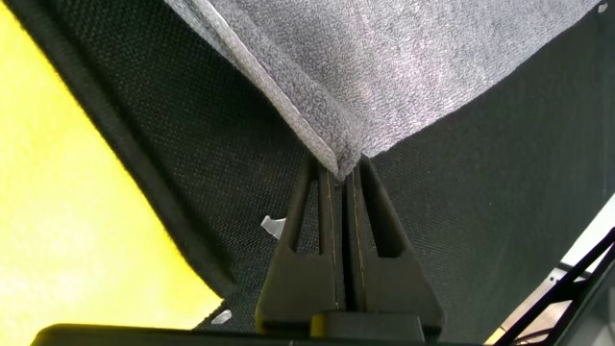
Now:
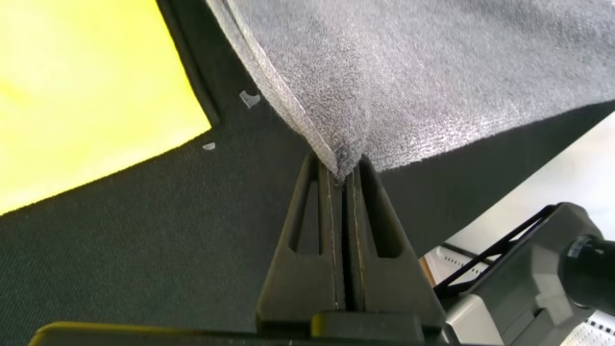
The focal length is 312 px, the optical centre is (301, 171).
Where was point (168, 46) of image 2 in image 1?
[125, 190]
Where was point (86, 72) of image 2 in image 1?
out of view
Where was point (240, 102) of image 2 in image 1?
[264, 234]
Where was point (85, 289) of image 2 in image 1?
out of view
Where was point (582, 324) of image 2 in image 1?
out of view
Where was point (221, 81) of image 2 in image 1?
[229, 211]
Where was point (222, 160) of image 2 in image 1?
[244, 329]
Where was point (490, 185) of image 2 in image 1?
[567, 232]
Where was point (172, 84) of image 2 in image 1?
[144, 256]
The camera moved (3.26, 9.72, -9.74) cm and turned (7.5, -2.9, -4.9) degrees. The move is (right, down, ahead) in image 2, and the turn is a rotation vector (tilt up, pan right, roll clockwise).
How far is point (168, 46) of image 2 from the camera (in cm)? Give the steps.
In image 1: (125, 190)
Lens distortion: small
Without the rotation = (125, 190) rotated by (-7.5, 2.9, 4.9) degrees = (140, 216)
Disparity in y = 216 - 46 = 170 px
Pixels from centre = 216 - 171 = 45 px
Depth = (focal length · move down - pixels from centre · move ahead) / disparity = (312 · 9.72 - 45 · (-9.74)) / 170 = (3032.64 - (-438.3)) / 170 = 3470.94 / 170 = 20.4 cm
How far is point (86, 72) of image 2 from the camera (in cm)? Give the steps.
In image 1: out of view, so can't triangulate
Estimated depth ≈ 18.5 cm
